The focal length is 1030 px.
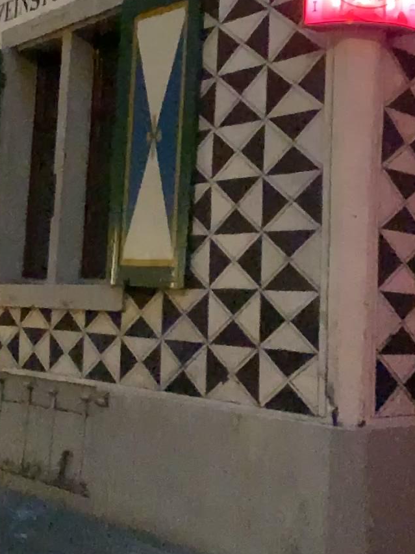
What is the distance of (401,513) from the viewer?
4.52 m

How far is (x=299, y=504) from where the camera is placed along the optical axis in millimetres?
4438

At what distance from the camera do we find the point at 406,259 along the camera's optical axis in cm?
456

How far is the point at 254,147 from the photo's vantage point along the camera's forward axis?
15.7 ft

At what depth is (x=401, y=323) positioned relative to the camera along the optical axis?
4.57m

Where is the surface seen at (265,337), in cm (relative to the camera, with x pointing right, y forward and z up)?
(26, 468, -27)

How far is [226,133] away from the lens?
16.1 ft

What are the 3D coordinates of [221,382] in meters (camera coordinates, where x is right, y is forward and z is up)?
(0.07, 4.88, -0.49)

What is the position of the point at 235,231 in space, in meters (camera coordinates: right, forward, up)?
(0.13, 4.82, 0.22)

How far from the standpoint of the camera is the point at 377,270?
446 cm

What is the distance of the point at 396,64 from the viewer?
4.50m

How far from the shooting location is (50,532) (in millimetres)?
5092
